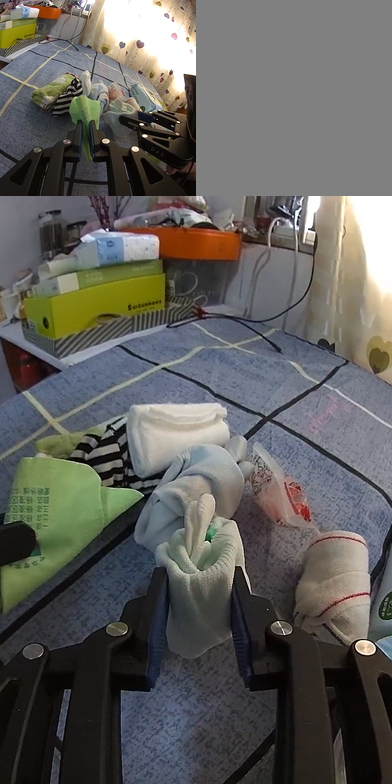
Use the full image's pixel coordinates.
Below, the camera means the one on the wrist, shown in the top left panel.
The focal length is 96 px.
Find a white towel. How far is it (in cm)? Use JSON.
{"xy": [86, 81], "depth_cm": 18.7}
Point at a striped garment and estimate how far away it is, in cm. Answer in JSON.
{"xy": [68, 97], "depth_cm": 16.4}
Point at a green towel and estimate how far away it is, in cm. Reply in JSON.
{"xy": [49, 91], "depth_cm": 16.3}
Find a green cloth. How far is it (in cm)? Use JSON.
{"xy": [85, 109], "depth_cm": 12.1}
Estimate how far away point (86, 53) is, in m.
0.453
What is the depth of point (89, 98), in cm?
21.1
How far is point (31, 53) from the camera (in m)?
0.285
